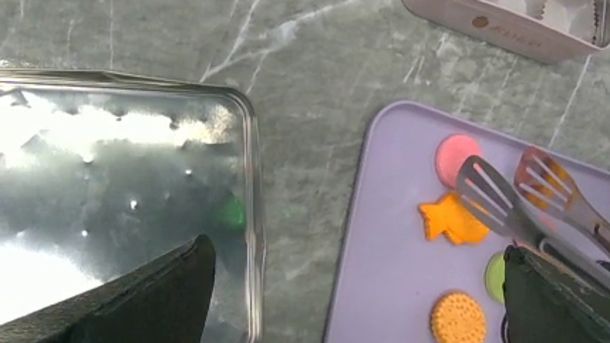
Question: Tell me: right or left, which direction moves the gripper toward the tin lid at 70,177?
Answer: left

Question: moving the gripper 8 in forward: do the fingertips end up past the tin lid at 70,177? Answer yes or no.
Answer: yes

